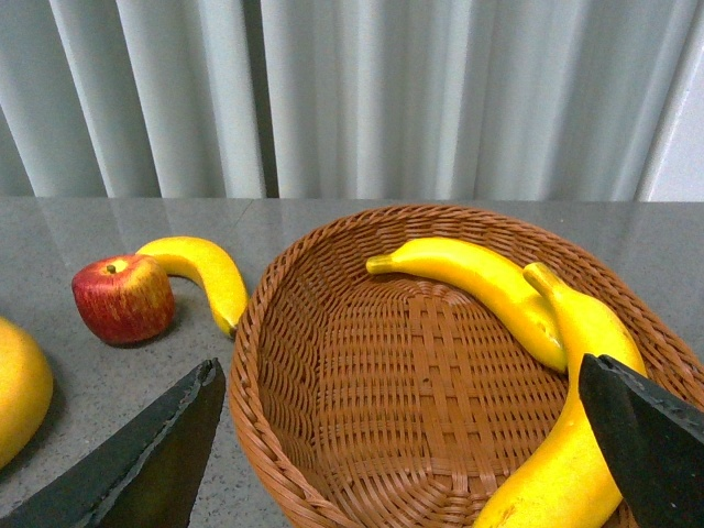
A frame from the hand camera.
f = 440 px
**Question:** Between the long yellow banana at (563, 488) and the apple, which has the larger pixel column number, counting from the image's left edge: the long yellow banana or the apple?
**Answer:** the long yellow banana

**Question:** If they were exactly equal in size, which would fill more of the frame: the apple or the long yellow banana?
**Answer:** the long yellow banana

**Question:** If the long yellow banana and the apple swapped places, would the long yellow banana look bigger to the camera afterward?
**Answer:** no

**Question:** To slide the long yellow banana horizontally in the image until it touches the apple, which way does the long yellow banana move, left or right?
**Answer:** left

